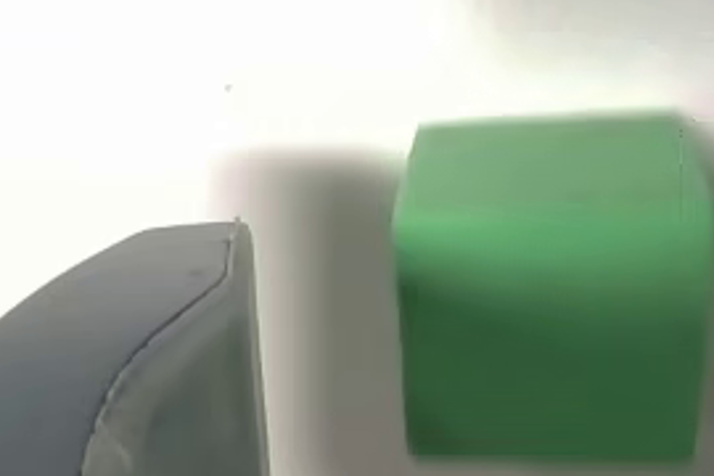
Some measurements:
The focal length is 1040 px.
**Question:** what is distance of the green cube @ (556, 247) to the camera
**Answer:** Approximately 13.1 cm.

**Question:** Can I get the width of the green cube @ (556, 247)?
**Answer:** It's about 3.9 cm across.

